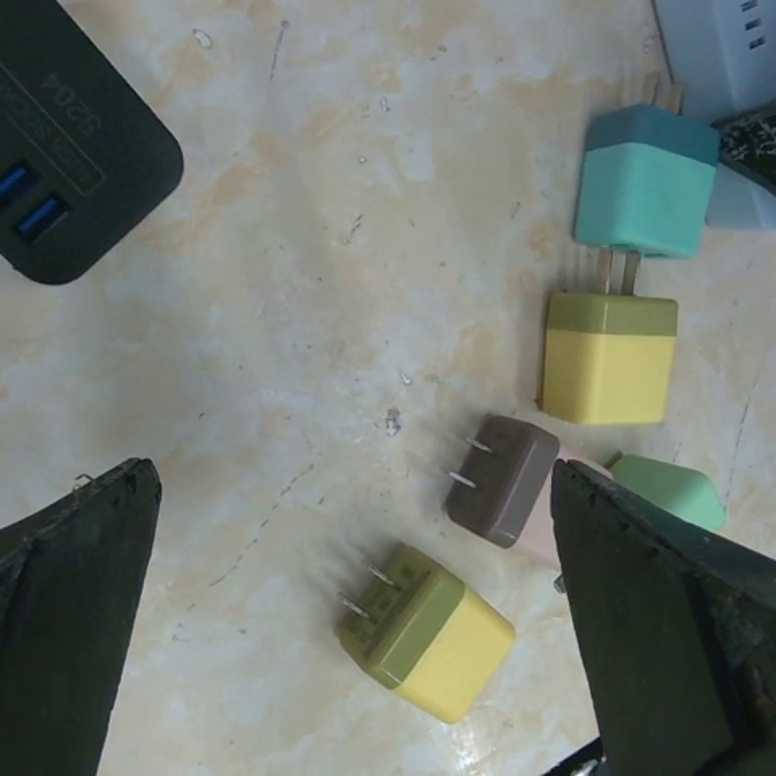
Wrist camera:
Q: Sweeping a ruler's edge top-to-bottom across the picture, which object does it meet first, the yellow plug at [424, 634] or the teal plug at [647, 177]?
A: the teal plug
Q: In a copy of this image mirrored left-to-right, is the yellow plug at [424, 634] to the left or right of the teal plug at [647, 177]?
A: right
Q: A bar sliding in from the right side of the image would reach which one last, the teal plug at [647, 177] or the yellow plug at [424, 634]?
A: the yellow plug
